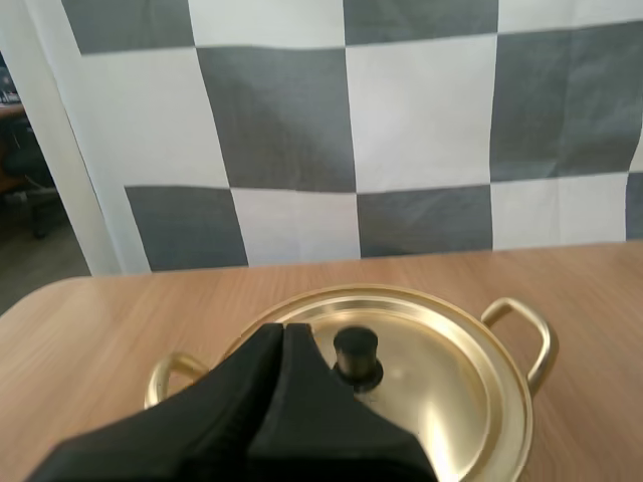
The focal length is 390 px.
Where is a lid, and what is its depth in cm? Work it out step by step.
Position in the image: (445, 382)
Opposite edges: (293, 299), (530, 444)
Size in the image = sqrt((530 - 293)**2 + (444 - 299)**2) = 278 px
True size ~ 15.8 cm
Depth = focal length * true size / size in the image = 390 * 15.8 / 278 = 22.2 cm
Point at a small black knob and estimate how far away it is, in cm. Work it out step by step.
Position in the image: (358, 366)
Opposite edges: (358, 326), (358, 391)
Size in the image = 391 - 326 = 65 px
True size ~ 3.2 cm
Depth = focal length * true size / size in the image = 390 * 3.2 / 65 = 19.2 cm
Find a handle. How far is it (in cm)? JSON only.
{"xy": [184, 364], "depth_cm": 22.1}
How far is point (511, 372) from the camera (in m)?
0.207
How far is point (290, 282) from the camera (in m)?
0.434
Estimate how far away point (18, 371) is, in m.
0.341
